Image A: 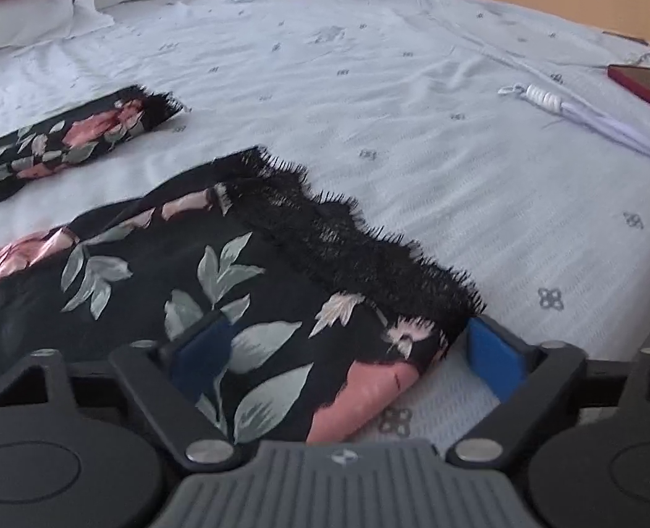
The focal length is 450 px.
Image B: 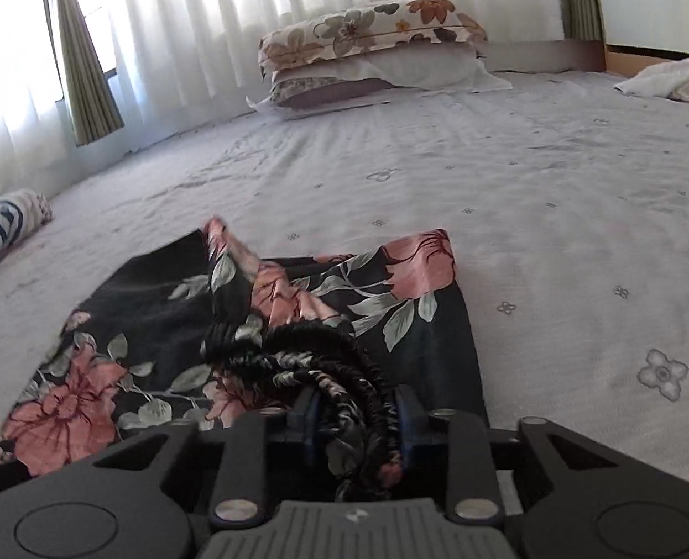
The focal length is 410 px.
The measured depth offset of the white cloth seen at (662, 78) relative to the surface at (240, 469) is 678 mm.
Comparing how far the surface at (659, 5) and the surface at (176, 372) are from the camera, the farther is the surface at (659, 5).
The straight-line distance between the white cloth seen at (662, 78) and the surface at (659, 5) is 405 mm.
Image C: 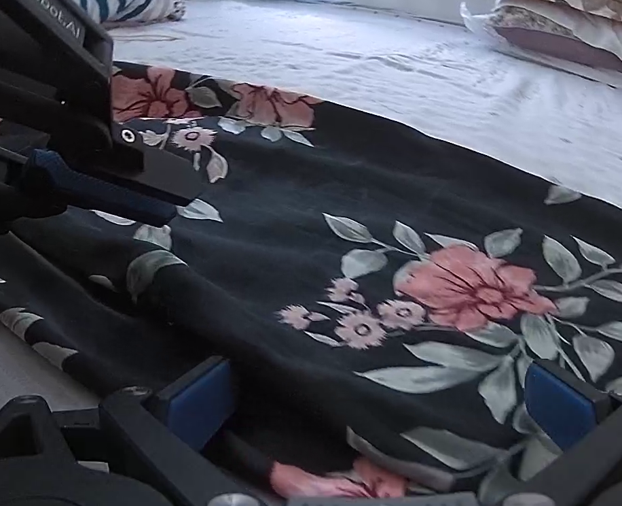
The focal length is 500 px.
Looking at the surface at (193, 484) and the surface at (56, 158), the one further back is the surface at (56, 158).
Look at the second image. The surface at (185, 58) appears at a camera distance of 1524 mm.
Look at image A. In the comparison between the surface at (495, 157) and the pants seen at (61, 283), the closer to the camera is the pants seen at (61, 283).
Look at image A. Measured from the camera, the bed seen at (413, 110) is 321 mm away.
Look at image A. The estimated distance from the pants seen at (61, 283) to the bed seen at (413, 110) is 259 mm.
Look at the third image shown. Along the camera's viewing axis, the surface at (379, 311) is 201 mm out.
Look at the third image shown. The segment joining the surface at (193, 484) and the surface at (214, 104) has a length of 343 mm.
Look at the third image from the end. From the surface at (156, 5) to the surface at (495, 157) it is 1279 mm.
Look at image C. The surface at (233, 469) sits 138 mm from the camera.
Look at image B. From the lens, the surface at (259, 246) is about 403 mm away.
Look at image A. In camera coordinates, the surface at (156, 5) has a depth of 1149 mm.
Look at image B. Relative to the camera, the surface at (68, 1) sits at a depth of 1225 mm.
